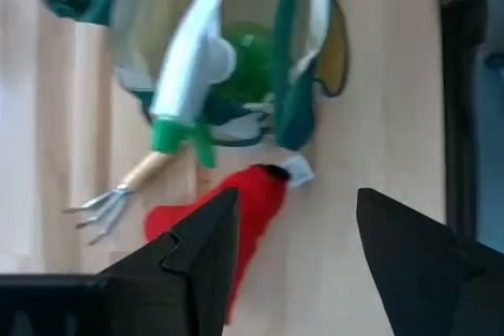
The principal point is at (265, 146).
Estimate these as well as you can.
Write the position of the green-and-white spray bottle relative to the camera as x, y, z, in millimeters, using the axes x right, y up, z backward.

[-33, 42, -176]

With x right, y up, z backward as the camera axes, give the position of the wooden handle relative to the gripper's fingertips in millimeters.

[-143, -18, -231]

